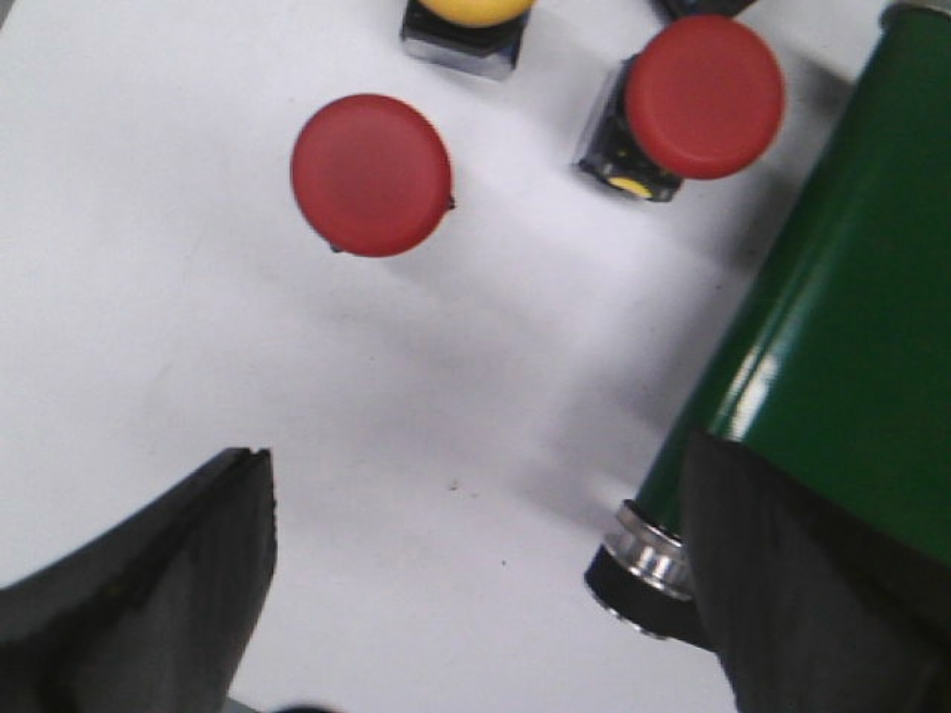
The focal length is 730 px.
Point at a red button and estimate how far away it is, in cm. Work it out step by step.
Pixel: (372, 174)
Opposite edges: (371, 95), (371, 256)
Size in the image = 256 - 95 = 161 px
True size ≈ 3.8 cm
Depth = focal length * true size / size in the image = 730 * 3.8 / 161 = 17.2 cm
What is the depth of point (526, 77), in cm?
24.8
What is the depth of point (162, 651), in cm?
8.0
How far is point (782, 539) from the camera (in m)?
0.088
